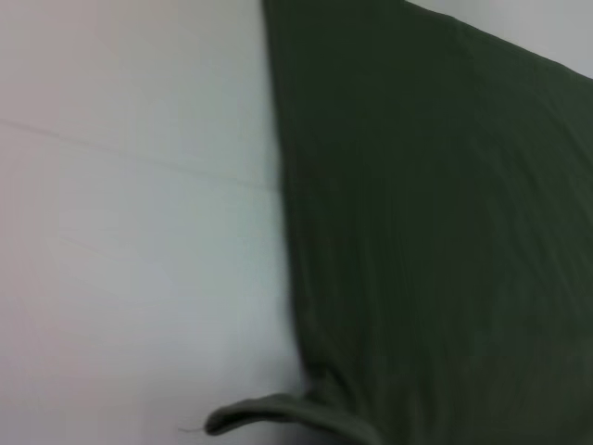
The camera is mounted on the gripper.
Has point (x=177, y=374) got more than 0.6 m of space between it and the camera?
No
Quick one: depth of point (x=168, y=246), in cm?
31.8
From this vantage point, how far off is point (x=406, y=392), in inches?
13.1
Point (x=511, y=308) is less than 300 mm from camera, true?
No
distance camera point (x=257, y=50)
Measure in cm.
45.0
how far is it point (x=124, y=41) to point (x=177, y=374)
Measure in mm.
235
